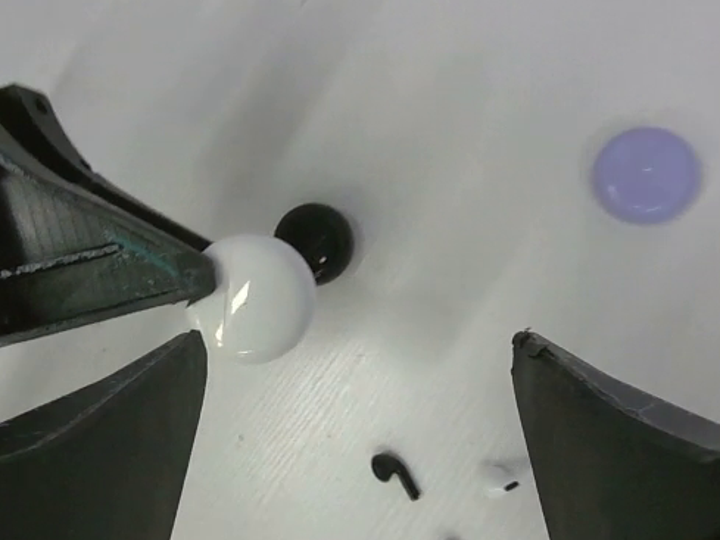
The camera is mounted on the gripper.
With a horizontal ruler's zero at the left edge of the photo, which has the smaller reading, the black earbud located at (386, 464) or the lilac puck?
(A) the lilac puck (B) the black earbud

B

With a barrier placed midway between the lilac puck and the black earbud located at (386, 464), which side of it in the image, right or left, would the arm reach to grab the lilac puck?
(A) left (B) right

B

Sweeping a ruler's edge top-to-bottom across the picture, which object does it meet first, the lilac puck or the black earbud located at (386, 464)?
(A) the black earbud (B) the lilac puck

B

